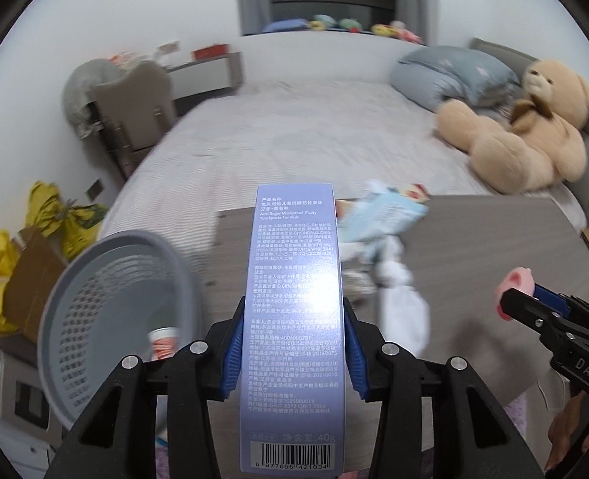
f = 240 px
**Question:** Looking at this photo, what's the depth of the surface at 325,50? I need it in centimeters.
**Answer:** about 125.9 centimeters

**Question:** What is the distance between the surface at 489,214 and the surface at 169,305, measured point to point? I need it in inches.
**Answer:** about 22.3 inches

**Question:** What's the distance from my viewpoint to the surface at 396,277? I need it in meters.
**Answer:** about 0.209 meters

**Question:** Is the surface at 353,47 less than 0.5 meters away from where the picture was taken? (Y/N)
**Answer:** N

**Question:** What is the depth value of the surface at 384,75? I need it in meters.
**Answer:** about 1.361 meters

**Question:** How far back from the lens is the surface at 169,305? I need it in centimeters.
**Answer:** about 35.9 centimeters

